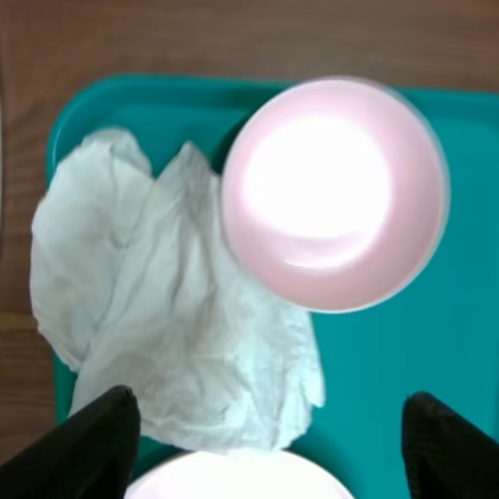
Is the white napkin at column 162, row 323 within a radius of 10 centimetres around the gripper fingertips?
[A] No
[B] Yes
-> [A] No
How far does the TCP still need to travel forward to reach the level of the small pink plate at column 337, row 185?
[A] 19.1 centimetres
[B] 9.6 centimetres
-> [A] 19.1 centimetres
How far left/right must the TCP travel to sit in line with the small pink plate at column 337, row 185?
[A] 3.9 centimetres left
[B] 3.9 centimetres right
-> [B] 3.9 centimetres right
